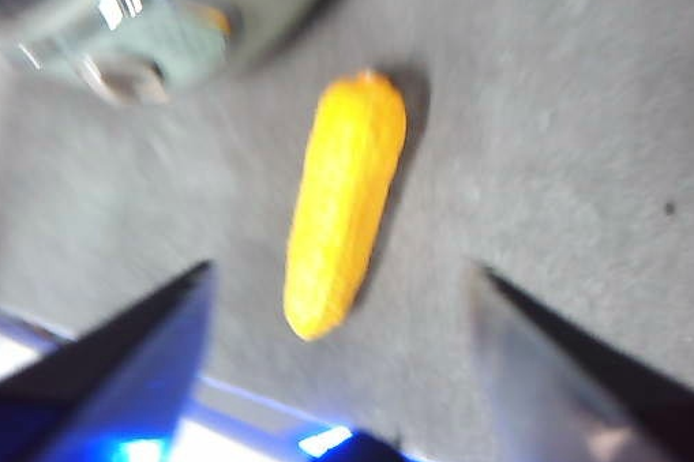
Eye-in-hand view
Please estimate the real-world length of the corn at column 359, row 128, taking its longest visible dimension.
0.135 metres

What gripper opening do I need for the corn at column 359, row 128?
0.042 metres

